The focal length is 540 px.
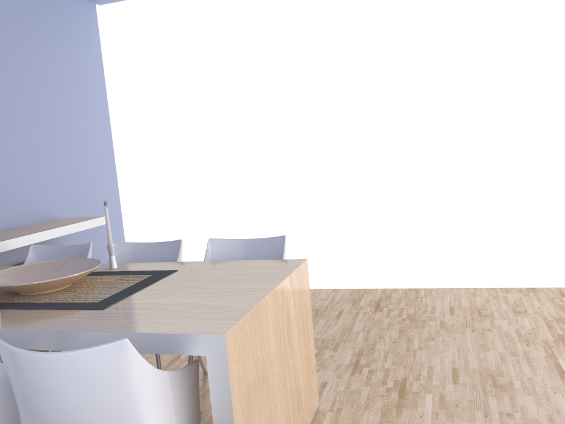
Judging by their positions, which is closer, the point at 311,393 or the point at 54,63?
the point at 311,393

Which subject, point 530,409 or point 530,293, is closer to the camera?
point 530,409

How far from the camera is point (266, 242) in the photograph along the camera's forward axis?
2849 mm

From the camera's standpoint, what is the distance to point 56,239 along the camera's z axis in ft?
13.9

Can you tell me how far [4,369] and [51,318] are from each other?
0.77 ft

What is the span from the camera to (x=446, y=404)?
250cm

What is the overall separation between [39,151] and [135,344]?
299 centimetres

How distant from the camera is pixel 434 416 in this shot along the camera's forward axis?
240 cm

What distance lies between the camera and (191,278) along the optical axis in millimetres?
2313

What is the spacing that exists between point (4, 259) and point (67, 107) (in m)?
1.42

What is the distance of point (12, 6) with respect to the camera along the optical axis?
3.93 m

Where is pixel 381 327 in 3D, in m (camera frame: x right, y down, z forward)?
(0.66, 0.77, 3.59)

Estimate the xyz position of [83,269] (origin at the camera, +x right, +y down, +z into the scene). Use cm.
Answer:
(-91, 26, 245)

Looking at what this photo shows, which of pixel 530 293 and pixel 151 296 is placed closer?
pixel 151 296

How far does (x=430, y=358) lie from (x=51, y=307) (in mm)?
2030

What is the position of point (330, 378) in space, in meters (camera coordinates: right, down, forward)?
(0.26, 0.89, 2.87)

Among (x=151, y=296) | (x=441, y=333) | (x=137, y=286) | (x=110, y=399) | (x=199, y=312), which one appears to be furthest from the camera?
(x=441, y=333)

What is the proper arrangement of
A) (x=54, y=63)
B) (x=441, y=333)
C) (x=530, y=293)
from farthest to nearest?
1. (x=54, y=63)
2. (x=530, y=293)
3. (x=441, y=333)

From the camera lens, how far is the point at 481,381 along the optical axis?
106 inches

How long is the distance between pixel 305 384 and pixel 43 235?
2.09 metres

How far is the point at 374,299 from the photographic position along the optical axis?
13.8 ft

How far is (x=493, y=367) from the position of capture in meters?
2.84

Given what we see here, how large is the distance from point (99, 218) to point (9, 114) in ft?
3.19
